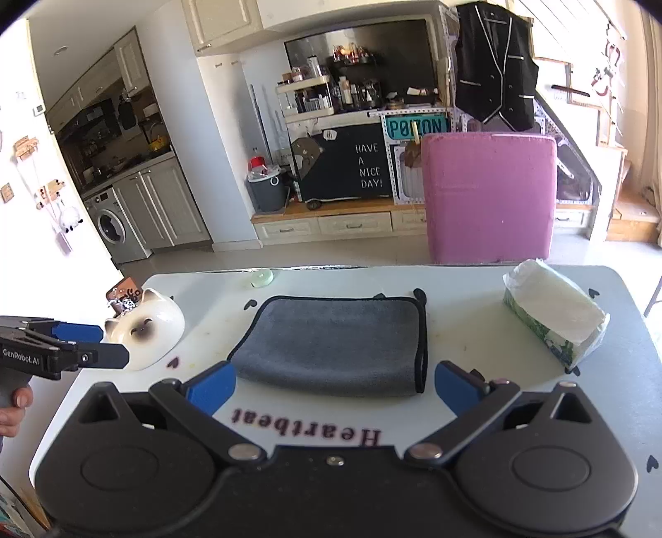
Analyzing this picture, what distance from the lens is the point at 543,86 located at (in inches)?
43.06

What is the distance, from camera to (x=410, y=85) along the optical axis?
1655 millimetres

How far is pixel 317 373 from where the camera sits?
0.43 m

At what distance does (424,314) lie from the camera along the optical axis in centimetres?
47.6

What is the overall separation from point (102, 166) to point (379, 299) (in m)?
3.45

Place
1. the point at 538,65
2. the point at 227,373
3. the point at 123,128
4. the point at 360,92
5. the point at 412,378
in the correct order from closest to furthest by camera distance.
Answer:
the point at 227,373 → the point at 412,378 → the point at 538,65 → the point at 360,92 → the point at 123,128

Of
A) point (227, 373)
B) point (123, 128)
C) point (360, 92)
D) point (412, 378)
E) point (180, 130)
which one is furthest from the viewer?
point (123, 128)

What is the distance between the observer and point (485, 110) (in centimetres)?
127.5

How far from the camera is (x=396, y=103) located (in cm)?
160.3

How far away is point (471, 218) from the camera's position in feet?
4.90

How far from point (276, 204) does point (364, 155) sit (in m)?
0.73

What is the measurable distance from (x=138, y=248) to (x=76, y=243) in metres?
1.93

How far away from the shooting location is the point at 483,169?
4.404 feet

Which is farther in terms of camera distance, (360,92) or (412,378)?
(360,92)

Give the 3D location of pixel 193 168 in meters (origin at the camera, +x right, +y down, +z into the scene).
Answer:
(-1.032, -0.840, 1.907)

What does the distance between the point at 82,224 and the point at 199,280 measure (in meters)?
0.74

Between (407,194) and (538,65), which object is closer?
(538,65)

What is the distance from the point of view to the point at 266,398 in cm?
43.0

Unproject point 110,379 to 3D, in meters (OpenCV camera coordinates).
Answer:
(-0.492, 0.200, 0.507)

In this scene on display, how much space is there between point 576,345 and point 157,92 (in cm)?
238.8

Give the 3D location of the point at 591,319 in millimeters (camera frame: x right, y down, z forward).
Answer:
(336, 43, 306)

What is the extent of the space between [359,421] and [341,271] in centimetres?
32.7

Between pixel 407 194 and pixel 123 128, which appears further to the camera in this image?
pixel 123 128
